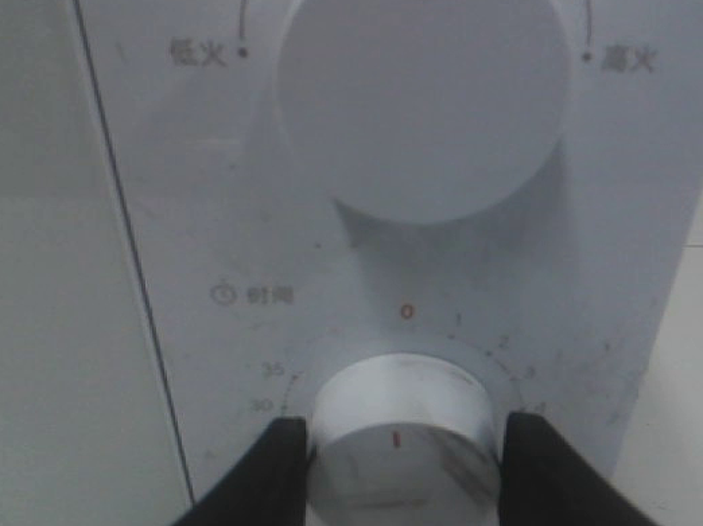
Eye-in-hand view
Seen from the wrist camera, the round button at pixel (420, 101) sits off the gripper axis vertically, at 6.4cm up.
The arm's lateral step to align the jaws with the round button at pixel (420, 101) is 0.2cm right.
